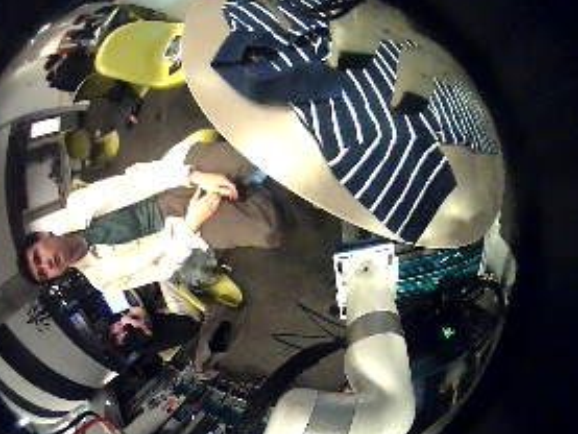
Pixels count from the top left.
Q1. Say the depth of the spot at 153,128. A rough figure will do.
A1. About 42in.

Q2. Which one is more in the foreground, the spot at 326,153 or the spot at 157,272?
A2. The spot at 326,153.

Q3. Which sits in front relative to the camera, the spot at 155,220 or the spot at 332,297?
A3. The spot at 155,220.

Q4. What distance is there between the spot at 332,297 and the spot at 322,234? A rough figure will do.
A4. About 21in.

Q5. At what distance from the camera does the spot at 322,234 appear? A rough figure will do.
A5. About 42in.

